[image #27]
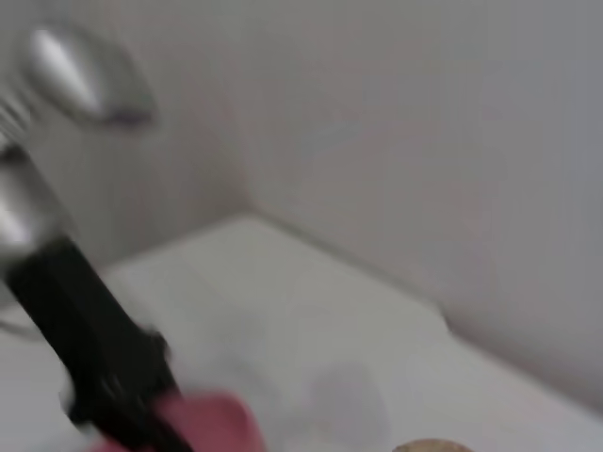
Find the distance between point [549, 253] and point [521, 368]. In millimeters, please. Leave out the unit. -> 112
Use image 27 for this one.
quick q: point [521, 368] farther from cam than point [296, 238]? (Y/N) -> N.
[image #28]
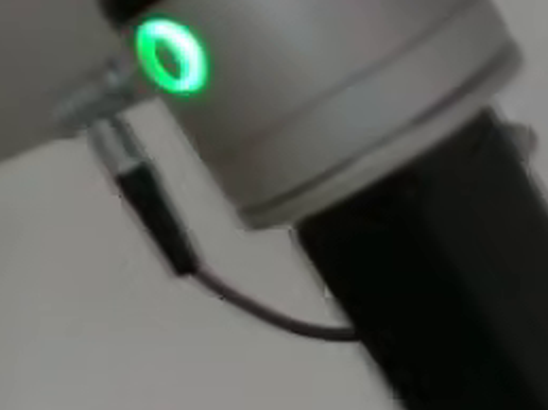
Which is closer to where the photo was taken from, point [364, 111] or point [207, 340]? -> point [364, 111]
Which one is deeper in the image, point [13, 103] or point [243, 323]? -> point [13, 103]
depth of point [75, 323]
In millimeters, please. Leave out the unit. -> 573
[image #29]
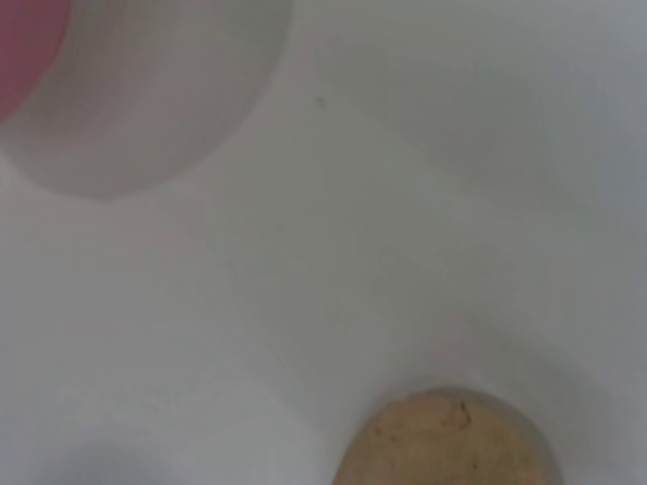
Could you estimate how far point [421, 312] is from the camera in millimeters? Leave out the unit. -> 231
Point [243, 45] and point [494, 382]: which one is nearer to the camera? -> point [494, 382]
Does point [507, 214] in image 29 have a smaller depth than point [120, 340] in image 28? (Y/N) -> Y.
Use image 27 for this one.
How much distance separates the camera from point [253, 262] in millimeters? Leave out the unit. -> 733
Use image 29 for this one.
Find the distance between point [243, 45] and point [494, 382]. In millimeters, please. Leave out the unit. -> 177
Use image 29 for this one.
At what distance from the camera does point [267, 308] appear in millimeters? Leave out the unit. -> 250
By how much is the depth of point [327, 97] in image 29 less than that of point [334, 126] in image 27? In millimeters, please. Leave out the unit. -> 348
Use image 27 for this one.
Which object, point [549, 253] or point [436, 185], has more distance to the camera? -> point [436, 185]
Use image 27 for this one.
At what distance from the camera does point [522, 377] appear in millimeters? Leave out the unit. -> 485
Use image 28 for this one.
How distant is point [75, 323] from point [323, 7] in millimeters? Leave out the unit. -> 356
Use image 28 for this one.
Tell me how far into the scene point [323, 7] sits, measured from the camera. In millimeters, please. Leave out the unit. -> 243
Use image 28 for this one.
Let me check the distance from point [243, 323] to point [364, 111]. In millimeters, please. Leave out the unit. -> 308
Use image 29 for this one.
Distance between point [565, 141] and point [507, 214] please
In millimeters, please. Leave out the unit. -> 34
